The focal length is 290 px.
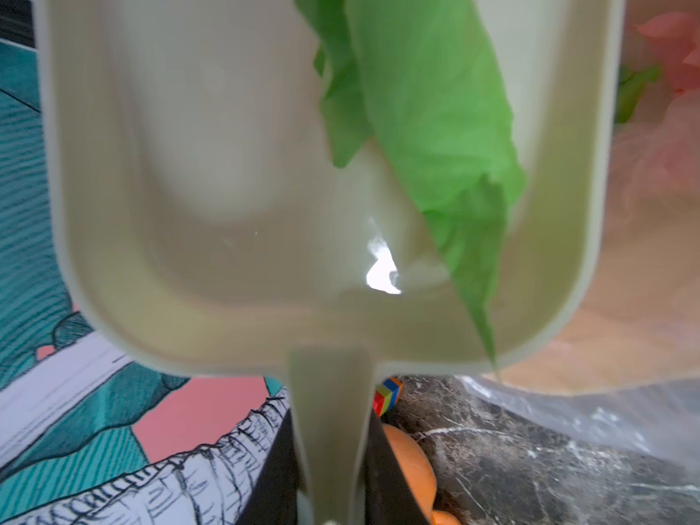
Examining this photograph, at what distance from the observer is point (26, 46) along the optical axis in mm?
274

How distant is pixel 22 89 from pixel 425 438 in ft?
2.009

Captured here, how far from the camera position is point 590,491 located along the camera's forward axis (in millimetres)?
323

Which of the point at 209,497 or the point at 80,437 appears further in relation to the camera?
the point at 209,497

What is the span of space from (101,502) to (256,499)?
0.314 metres

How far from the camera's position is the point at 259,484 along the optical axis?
6.7 cm

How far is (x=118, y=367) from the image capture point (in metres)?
0.281

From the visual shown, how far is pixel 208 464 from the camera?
322mm

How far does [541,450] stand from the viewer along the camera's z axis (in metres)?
0.347

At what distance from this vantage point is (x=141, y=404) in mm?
288

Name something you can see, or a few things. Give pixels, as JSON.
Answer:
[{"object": "bright green paper scrap", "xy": [432, 136]}, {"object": "pale green dustpan", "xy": [215, 182]}]

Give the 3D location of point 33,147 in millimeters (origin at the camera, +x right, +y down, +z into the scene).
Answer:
(-314, -107, 268)

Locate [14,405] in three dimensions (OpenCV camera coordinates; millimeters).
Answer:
(-274, 110, 225)

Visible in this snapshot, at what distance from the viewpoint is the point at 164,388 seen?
306mm

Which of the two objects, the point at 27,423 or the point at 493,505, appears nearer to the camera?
the point at 27,423

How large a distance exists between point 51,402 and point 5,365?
0.045 meters

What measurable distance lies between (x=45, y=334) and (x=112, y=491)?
14.6cm

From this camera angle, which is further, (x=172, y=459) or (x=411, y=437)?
(x=411, y=437)
